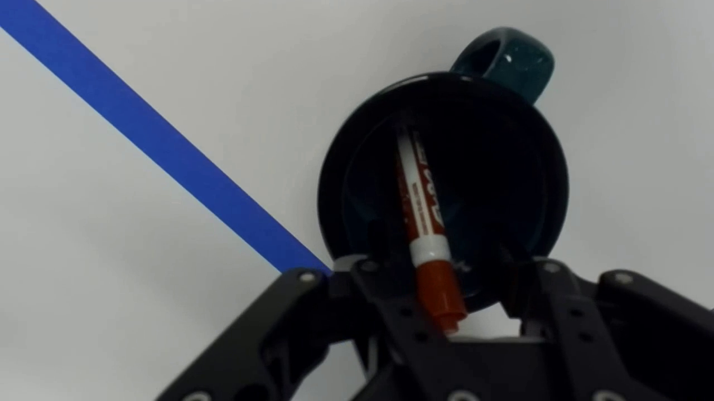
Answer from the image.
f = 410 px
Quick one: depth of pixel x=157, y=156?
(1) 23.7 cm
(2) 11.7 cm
(1)
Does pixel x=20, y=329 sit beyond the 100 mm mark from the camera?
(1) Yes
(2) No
(1)
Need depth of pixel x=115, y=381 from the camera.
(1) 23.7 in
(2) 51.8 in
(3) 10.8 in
(3)
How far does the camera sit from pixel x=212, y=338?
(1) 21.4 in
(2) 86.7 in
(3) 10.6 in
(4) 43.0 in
(3)
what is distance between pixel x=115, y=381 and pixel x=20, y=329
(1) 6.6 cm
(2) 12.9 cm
(1)
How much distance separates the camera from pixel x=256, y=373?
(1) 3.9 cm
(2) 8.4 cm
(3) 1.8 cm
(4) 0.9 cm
(2)
